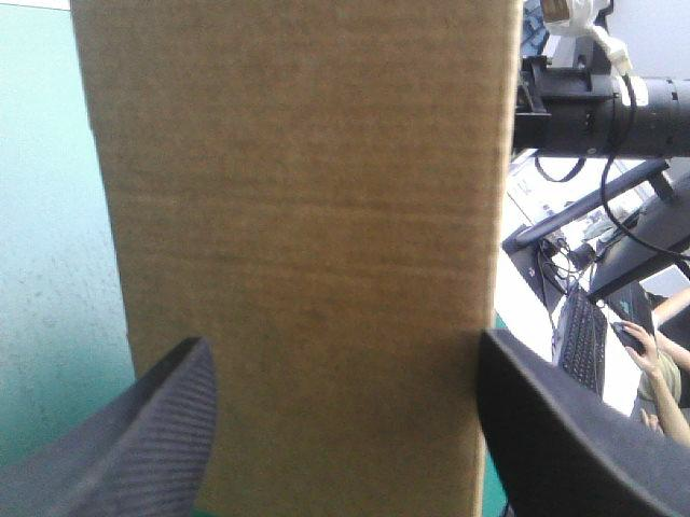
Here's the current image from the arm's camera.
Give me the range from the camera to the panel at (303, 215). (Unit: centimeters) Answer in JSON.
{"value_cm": 11.5}
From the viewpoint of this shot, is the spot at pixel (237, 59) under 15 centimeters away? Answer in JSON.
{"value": true}
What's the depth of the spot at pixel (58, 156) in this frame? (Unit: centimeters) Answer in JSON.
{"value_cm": 45.7}
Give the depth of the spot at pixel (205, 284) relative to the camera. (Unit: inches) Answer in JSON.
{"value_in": 5.0}
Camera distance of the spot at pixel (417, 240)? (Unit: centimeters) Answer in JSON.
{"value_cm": 11.1}
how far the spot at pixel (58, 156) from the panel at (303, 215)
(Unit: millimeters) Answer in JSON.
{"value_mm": 417}
